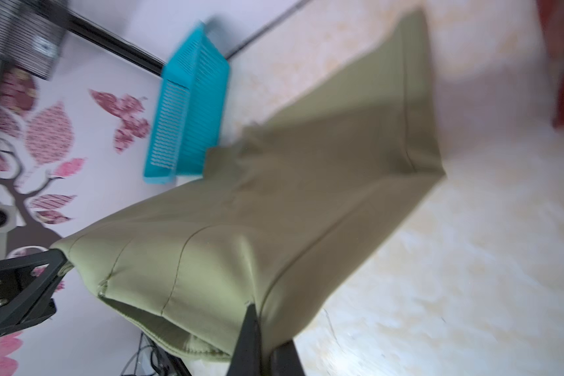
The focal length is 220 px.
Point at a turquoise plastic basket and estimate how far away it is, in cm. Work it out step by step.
Location: (195, 73)
Endpoints: (177, 175), (204, 25)
Size in pixels = sqrt((204 - 177)**2 + (175 - 25)**2) = 152 px
Real size ~ 32.5 cm
Distance = focal length * real size / size in pixels = 220 * 32.5 / 152 = 47.0 cm
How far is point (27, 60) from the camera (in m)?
0.517
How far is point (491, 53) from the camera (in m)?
0.202
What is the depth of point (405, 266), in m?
0.222
